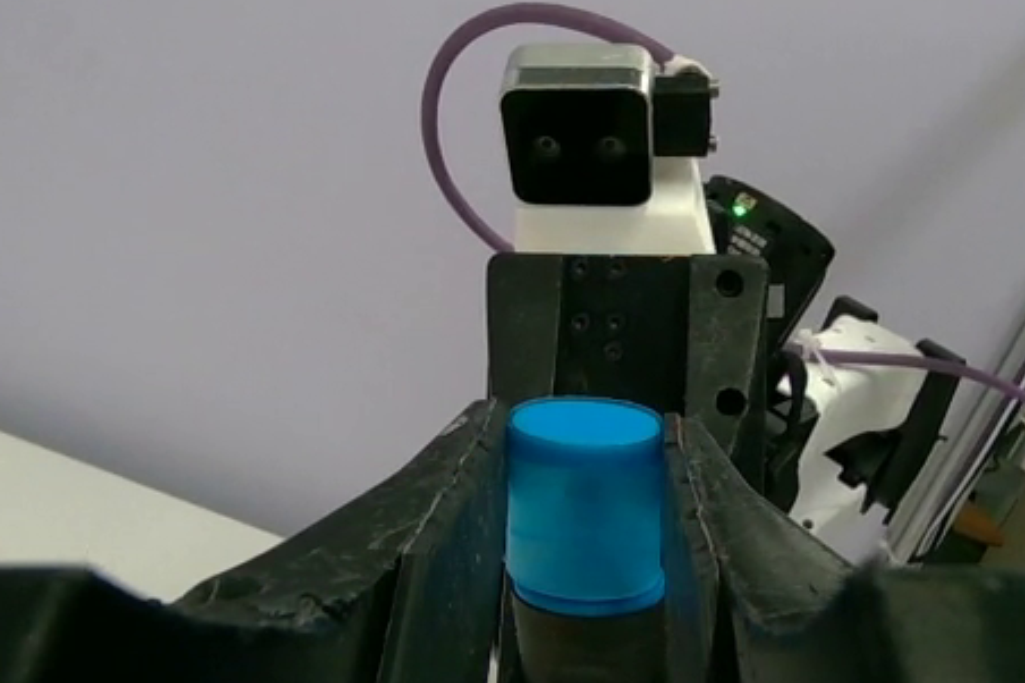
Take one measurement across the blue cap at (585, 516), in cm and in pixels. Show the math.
True size ≈ 3.6 cm
Endpoints: (584, 616), (588, 400)
Size in the image = √((588 − 584)² + (616 − 400)²) = 216 px
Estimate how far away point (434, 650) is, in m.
0.08
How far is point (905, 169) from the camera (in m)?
0.73
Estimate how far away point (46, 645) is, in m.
0.03
